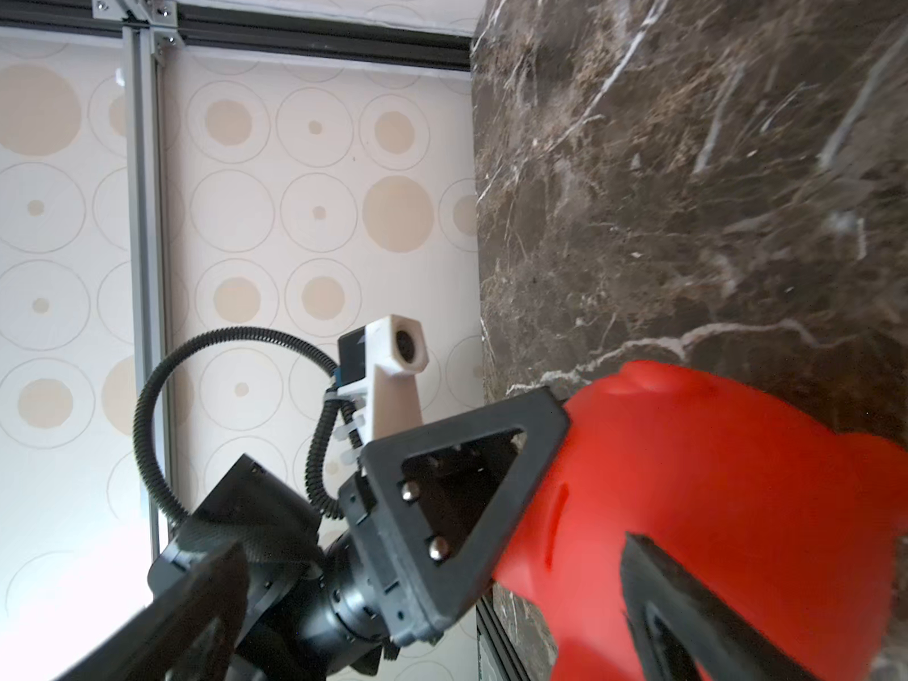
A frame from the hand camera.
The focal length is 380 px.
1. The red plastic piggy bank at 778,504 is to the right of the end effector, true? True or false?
True
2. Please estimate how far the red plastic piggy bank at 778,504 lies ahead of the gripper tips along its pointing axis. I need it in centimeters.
0.7
